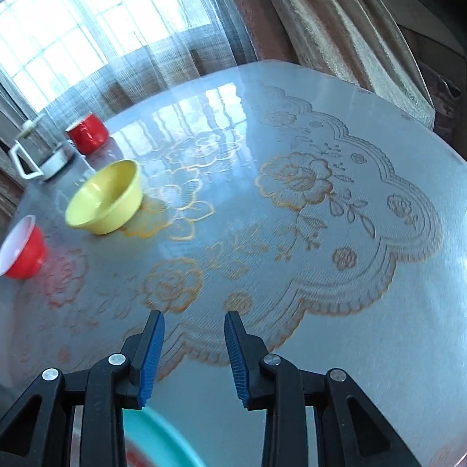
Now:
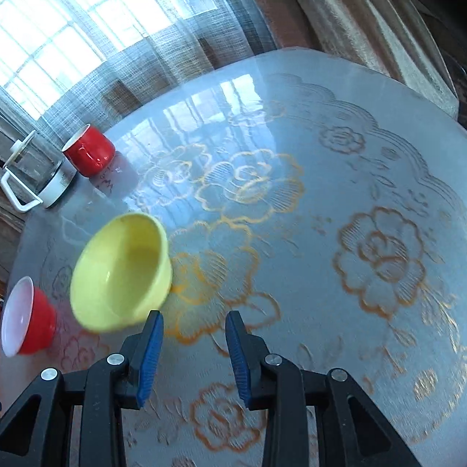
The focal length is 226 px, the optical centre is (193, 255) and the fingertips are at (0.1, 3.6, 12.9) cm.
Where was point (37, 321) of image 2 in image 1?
[29, 252]
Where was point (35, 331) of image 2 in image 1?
[25, 261]
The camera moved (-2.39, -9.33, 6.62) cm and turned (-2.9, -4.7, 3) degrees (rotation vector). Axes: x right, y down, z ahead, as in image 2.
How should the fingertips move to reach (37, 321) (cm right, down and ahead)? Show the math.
In image 1: (29, 252)
Lens distortion: too large to triangulate
Estimated depth ≈ 21.5 cm
Right of the camera ≈ -18.8 cm
Down from the camera ≈ 7.8 cm
Offset = (right, down, depth) − fingertips = (-18.8, 7.8, 21.5) − (0.1, 3.6, 12.9) = (-18.9, 4.2, 8.6) cm
Would closing now pinch that exact spot? no
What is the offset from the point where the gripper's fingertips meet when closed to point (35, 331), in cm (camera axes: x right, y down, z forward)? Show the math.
In image 1: (25, 261)
Lens distortion: too large to triangulate
Estimated depth ≈ 21.1 cm
Right of the camera ≈ -19.1 cm
Down from the camera ≈ 9.1 cm
Offset = (right, down, depth) − fingertips = (-19.1, 9.1, 21.1) − (0.1, 3.6, 12.9) = (-19.2, 5.5, 8.2) cm
Would closing now pinch that exact spot? no
